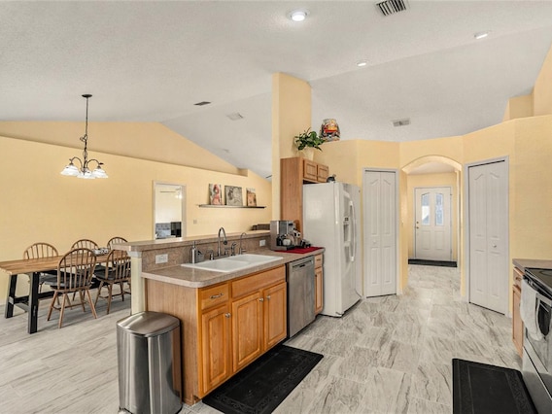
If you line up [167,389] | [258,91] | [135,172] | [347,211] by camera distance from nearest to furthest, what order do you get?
[167,389] → [347,211] → [258,91] → [135,172]

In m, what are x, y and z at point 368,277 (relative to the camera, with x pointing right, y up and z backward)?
(1.54, -1.16, -4.76)

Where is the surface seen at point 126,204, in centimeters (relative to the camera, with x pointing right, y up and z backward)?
(-313, 5, -626)

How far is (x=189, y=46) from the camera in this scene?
10.5ft

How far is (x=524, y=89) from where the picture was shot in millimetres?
4459

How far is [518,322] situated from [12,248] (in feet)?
22.1

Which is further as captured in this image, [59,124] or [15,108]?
[59,124]

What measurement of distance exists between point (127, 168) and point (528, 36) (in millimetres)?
6933

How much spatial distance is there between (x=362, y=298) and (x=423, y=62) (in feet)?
11.9

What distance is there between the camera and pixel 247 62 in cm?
389

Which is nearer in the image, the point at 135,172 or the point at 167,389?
the point at 167,389

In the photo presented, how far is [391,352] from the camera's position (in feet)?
9.56

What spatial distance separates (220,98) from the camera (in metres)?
5.26

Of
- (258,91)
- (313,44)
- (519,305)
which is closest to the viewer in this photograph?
(519,305)

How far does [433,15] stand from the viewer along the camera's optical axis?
2.96 m

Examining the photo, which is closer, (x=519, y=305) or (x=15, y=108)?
(x=519, y=305)

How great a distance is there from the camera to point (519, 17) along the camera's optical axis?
306 cm

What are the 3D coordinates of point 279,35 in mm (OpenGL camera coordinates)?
(43, 1905, -3241)

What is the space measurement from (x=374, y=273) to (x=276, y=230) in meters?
2.08

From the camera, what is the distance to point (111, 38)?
281cm

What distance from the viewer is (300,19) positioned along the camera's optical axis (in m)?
2.95

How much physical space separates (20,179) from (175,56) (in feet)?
11.7

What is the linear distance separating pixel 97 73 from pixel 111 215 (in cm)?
328
